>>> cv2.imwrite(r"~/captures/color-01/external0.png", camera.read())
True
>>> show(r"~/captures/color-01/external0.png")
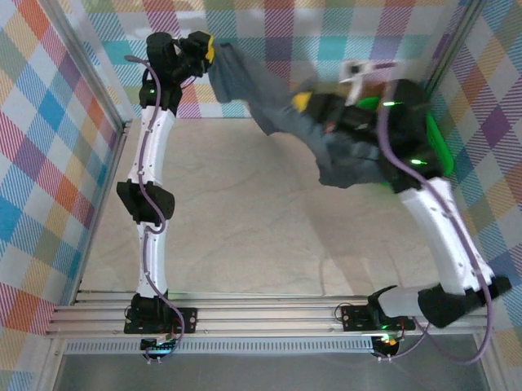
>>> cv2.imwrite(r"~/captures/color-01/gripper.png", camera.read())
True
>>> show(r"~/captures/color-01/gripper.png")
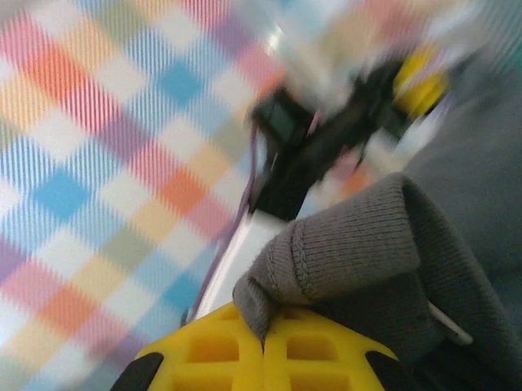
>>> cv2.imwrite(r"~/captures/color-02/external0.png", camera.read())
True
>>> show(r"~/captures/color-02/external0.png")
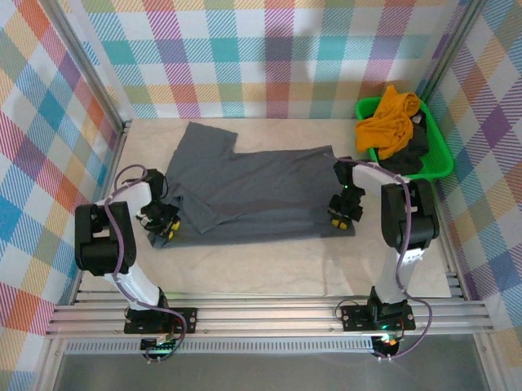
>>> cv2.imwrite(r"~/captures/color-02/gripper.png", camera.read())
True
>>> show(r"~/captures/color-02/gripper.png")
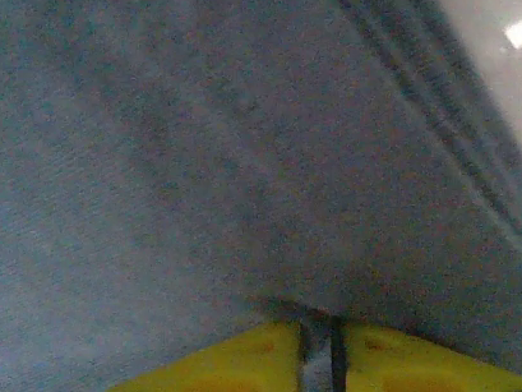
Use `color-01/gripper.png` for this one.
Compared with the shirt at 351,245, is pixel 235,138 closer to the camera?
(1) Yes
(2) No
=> 2
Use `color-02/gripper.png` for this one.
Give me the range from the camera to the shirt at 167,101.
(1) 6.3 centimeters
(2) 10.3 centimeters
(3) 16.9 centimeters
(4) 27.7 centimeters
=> 1
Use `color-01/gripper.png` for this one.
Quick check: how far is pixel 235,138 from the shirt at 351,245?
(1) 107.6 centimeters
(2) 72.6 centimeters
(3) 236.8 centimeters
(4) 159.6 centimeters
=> 2
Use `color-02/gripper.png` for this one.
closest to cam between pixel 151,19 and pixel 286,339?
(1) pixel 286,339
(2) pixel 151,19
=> 2
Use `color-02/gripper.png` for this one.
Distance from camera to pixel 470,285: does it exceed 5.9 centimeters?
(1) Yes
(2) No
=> 1
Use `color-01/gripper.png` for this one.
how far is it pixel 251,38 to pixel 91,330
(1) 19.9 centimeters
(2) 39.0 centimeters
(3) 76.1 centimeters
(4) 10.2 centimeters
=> 3
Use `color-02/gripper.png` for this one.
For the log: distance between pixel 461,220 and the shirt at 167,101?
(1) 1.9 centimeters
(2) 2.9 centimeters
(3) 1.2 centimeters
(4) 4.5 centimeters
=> 4
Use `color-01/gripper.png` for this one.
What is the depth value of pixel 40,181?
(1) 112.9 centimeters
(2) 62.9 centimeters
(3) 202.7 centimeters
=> 2
